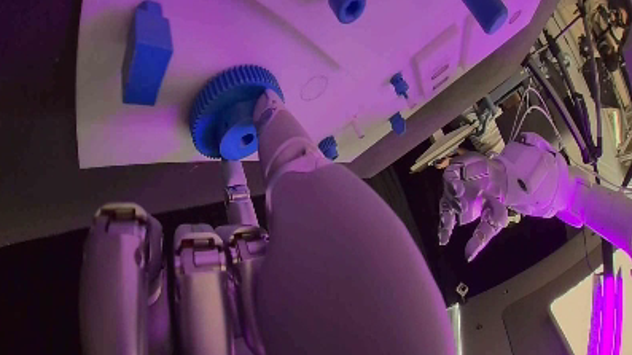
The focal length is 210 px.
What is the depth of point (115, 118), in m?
0.087
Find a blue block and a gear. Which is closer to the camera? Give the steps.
Blue block: at (148, 53), depth ≈ 5.0 cm
Gear: at (231, 112), depth ≈ 10.9 cm
Compare the depths: 5.0 < 10.9
Closer: blue block
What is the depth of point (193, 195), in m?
0.218
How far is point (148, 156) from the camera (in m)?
0.127
